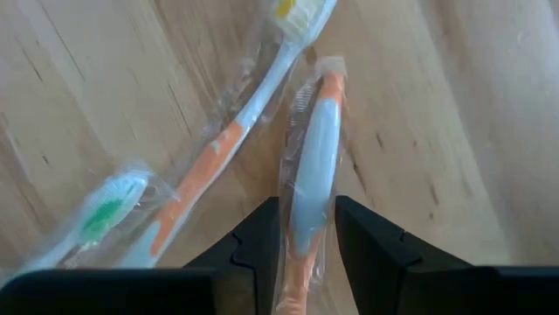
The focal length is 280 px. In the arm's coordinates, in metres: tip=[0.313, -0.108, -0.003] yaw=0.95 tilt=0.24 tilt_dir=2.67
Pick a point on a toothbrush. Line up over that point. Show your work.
Toothbrush: at (319, 154)
Spot straight below the gripper: (312, 205)
Error right in the image ≈ 0.003 m
Error up in the image ≈ 0.020 m
Image right, in the arm's axes = (cos(yaw), sin(yaw)) = (cos(0.95), sin(0.95)) = (0.582, 0.813)
Image up, in the arm's axes = (-sin(yaw), cos(yaw)) = (-0.813, 0.582)
Move = error right × image right + error up × image up = 0.003 × (0.582, 0.813) + 0.020 × (-0.813, 0.582) = (-0.015, 0.014) m
Goal = tip + move = (0.313, -0.108) + (-0.015, 0.014) = (0.298, -0.094) m
Length of the move = √((-0.015)² + 0.014²) = 0.021 m
Already lined up (within 0.02 m)? 0.021 ≥ 0.02, so no
